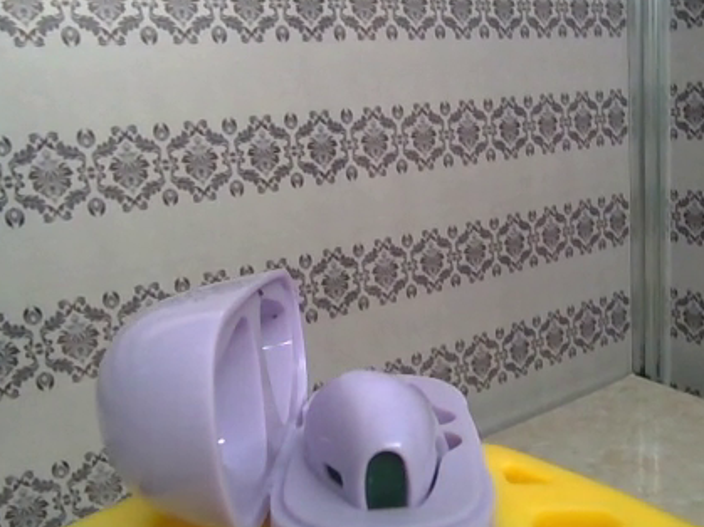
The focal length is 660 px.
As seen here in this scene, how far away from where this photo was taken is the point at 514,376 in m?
0.800

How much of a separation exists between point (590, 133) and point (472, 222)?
0.210 metres

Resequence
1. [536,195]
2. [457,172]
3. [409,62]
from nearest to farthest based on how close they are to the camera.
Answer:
[409,62], [457,172], [536,195]

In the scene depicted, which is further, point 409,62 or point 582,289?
point 582,289

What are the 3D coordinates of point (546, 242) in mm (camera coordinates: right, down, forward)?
(238, -26, 796)

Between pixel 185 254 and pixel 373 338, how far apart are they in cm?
21.7

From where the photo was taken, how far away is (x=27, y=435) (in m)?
0.547

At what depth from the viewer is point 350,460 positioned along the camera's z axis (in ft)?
0.203

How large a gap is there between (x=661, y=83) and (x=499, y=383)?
42.9 cm

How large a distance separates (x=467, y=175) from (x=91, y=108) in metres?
0.388

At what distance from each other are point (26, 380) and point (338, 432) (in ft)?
1.796

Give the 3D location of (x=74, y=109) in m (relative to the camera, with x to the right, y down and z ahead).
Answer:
(-0.219, -0.122, 0.528)

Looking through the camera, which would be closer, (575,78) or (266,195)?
(266,195)

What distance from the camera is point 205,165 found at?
1.919 ft

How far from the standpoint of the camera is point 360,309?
682 mm

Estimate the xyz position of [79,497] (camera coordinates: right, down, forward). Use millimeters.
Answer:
(-229, 197, 574)

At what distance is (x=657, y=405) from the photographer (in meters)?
0.769

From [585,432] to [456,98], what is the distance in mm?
396

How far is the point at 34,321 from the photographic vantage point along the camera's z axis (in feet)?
1.764

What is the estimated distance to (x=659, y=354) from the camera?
0.885m

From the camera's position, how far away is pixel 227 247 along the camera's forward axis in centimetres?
60.6

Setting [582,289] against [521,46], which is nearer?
[521,46]

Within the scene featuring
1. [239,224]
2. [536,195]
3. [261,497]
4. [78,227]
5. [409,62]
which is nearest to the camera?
[261,497]
